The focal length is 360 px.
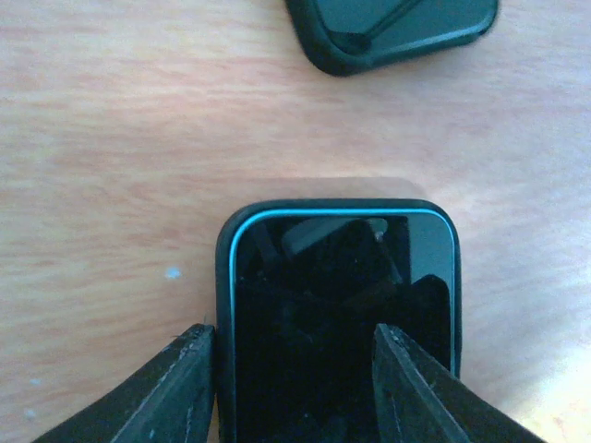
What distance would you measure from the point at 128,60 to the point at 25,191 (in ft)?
0.121

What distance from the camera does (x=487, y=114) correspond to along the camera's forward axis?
12.4 cm

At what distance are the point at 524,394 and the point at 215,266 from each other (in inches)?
5.06

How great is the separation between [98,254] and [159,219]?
1.5 centimetres

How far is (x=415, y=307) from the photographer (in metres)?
0.102

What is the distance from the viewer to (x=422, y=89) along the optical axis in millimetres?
114

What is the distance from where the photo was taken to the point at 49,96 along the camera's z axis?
7.7 centimetres

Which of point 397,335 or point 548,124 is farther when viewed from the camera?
point 548,124

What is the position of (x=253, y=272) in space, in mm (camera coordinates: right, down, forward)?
(-9, 13, 86)

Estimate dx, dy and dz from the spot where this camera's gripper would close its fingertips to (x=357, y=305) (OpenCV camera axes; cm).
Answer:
(1.7, -1.1, 0.1)

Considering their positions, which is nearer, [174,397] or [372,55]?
[174,397]

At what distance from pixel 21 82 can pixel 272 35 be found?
0.194 ft

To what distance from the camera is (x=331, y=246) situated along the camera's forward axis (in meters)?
0.093

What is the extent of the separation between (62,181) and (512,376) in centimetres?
15.8

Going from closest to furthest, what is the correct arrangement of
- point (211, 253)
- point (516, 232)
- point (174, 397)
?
point (174, 397) < point (211, 253) < point (516, 232)

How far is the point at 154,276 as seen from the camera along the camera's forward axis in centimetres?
8.6

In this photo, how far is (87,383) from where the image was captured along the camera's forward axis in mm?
82

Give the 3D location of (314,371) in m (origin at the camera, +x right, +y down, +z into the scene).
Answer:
(0.006, 0.039, 0.092)

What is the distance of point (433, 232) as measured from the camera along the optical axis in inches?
4.11

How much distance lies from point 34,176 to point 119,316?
0.117ft

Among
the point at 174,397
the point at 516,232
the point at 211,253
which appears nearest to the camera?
the point at 174,397

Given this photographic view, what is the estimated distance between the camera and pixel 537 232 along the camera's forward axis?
13.5 centimetres

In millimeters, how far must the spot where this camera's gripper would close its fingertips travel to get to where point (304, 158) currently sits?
51

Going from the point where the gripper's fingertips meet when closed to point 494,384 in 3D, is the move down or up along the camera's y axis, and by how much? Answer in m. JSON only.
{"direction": "down", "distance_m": 0.026}

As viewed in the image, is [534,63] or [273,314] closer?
[273,314]

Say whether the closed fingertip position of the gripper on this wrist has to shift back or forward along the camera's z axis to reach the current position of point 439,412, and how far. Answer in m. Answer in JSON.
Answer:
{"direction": "back", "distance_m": 0.037}

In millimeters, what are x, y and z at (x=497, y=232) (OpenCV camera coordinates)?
(73, 5, 128)
